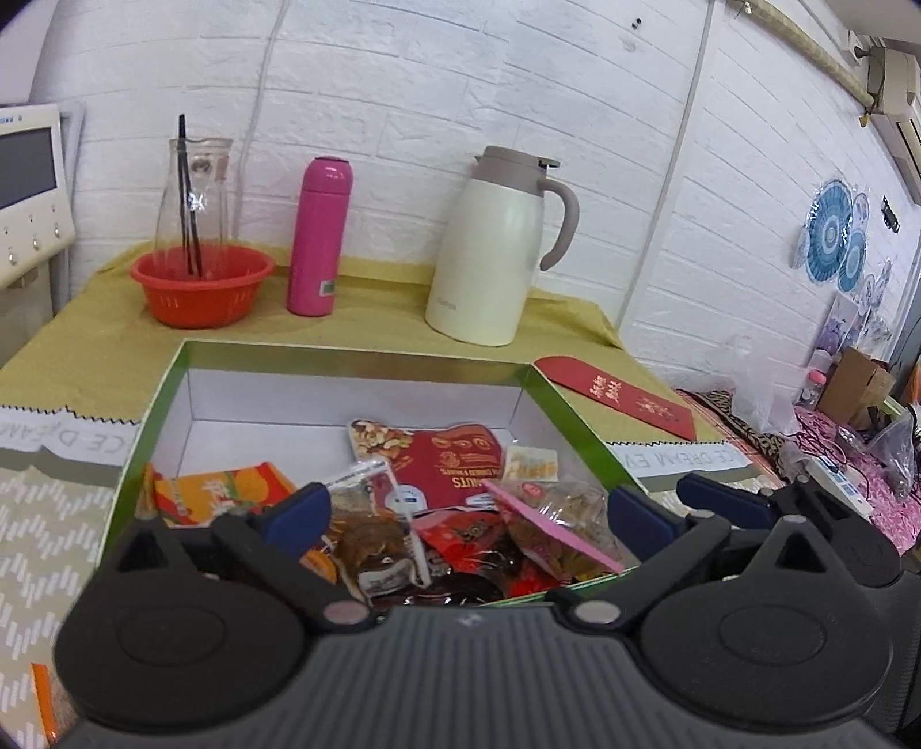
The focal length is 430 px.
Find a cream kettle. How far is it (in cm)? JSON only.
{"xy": [490, 245], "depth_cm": 51.9}
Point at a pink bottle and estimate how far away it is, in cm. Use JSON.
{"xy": [324, 190], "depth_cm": 44.9}
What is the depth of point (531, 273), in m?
0.56
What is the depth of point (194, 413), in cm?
27.8
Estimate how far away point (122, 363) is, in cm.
30.9
